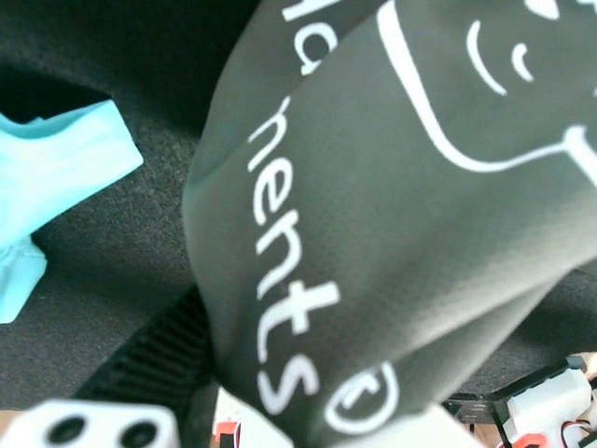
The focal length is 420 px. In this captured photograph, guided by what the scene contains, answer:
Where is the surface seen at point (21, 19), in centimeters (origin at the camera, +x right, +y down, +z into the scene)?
(-9.1, -6.8, 14.4)

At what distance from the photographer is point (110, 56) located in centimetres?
15.2

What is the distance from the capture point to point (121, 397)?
7.7 centimetres

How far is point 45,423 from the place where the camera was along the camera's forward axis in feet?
0.223

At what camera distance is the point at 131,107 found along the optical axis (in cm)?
16.3

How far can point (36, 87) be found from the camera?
0.513 feet

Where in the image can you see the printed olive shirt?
(374, 234)

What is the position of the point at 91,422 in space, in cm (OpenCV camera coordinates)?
(-3.2, 3.3, 7.0)

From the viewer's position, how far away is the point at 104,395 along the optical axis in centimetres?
7.6

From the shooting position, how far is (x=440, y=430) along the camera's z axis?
0.070 meters

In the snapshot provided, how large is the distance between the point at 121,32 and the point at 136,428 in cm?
13.1

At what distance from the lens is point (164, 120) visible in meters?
0.166

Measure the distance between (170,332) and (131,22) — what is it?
111mm

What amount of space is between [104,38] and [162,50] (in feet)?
0.066
